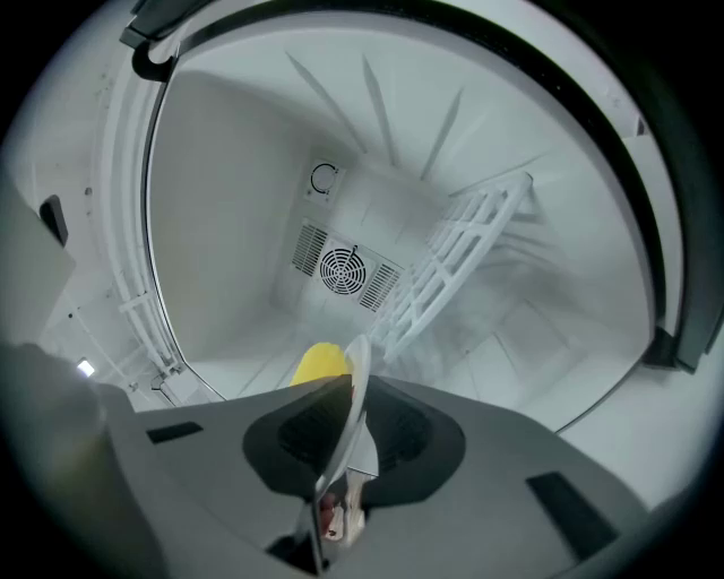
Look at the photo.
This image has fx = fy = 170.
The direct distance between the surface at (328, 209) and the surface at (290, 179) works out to 7.5 cm.
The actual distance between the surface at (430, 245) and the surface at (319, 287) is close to 21.0 cm.
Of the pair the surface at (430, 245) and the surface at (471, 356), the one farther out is the surface at (471, 356).
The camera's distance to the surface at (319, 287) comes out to 31.6 cm.
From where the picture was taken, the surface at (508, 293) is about 21.5 cm away.
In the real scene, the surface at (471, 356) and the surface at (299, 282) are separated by 33.4 cm, point to point.
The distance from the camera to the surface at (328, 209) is 25.0 cm.
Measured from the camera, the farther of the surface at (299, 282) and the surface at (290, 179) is the surface at (299, 282).
